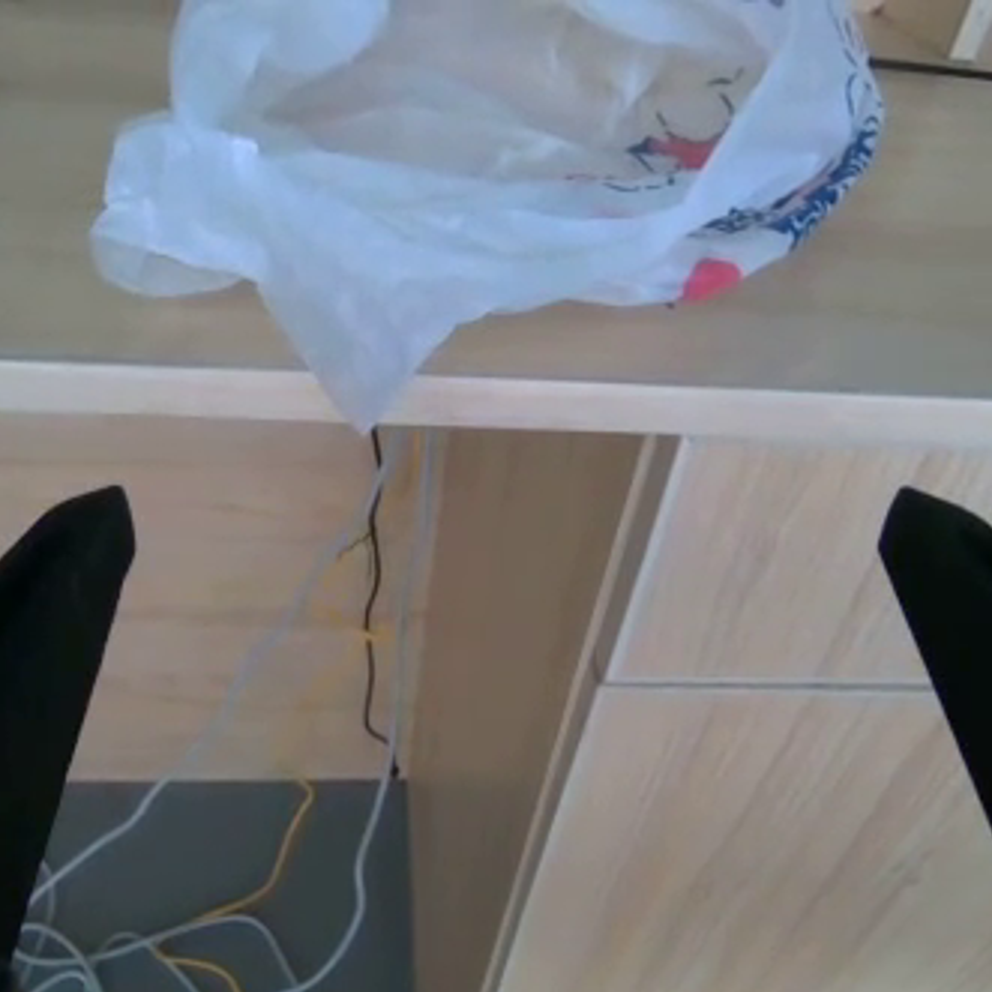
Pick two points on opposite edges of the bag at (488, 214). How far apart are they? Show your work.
Physical span ≈ 21.8 cm
Endpoints: (103, 214), (825, 214)
Span in the image = 825 - 103 = 722 px
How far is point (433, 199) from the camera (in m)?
0.252
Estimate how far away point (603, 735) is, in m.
0.411
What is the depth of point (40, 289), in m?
0.303
